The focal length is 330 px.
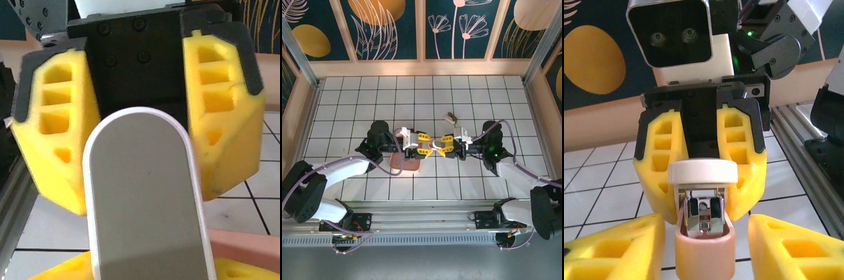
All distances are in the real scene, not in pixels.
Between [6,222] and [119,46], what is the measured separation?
32.6 cm

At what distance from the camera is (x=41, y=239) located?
1.239 feet

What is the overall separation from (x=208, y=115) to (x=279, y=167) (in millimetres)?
472

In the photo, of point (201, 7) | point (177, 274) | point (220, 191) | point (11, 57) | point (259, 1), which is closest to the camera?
point (177, 274)

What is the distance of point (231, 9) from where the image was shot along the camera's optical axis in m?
0.155

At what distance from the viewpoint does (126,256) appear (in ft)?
0.233

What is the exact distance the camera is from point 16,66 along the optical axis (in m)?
0.753

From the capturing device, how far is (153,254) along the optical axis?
0.071 metres

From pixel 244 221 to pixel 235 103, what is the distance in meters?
0.342

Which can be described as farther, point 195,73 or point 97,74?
point 97,74

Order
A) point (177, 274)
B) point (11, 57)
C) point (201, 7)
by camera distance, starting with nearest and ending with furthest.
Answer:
1. point (177, 274)
2. point (201, 7)
3. point (11, 57)

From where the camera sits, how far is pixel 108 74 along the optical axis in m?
0.160

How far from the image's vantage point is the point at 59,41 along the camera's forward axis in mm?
154

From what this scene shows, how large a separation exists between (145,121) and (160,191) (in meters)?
0.018

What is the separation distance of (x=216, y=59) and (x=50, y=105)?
0.066 metres

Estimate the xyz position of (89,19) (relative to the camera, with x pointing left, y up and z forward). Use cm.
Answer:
(2.3, 5.5, 15.2)

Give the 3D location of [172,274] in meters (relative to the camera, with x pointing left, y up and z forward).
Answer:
(-0.007, -0.029, 0.069)

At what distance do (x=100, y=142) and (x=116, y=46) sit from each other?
85 mm

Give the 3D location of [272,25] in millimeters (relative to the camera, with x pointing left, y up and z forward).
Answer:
(-289, 251, 710)

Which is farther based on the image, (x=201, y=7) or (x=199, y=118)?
(x=201, y=7)

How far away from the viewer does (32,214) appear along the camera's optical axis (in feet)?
1.351

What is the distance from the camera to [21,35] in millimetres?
718

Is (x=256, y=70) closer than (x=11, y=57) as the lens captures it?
Yes
